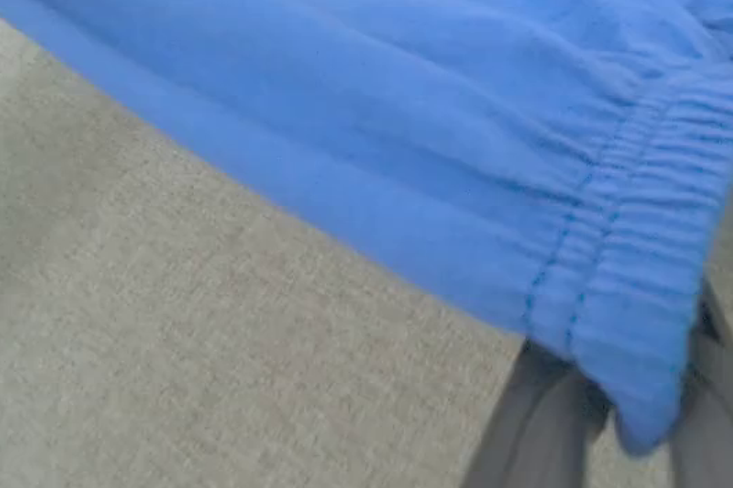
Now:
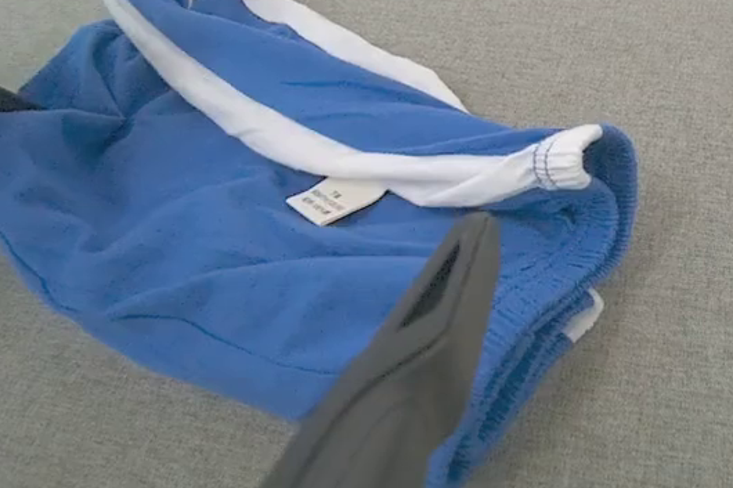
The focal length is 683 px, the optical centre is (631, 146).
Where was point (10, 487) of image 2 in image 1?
[162, 378]
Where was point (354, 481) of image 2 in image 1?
on the gripper
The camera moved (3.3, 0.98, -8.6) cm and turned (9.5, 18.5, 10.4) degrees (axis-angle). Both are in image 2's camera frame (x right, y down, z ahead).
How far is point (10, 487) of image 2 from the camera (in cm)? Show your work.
Same point in image 1: (162, 378)
Lens distortion: too large to triangulate
Depth by eye ≈ 21.2 cm
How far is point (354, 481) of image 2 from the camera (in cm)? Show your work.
Same point in image 1: it moves with the camera, so can't triangulate
Depth by eye ≈ 6.6 cm
